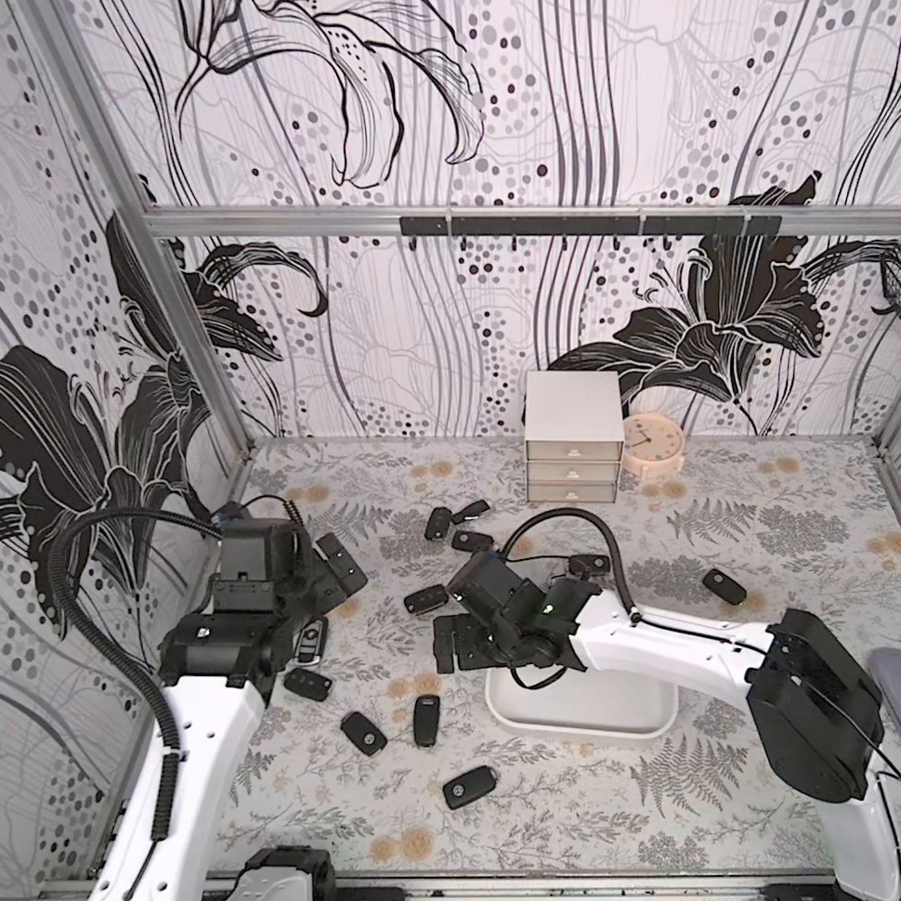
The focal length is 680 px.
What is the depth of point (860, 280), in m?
1.038
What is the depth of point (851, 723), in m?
0.526
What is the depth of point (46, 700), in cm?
78.8
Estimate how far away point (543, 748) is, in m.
0.881
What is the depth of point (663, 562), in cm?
106.8
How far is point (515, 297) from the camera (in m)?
1.057
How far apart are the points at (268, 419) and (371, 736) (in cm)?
64.1
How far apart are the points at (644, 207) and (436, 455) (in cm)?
53.8
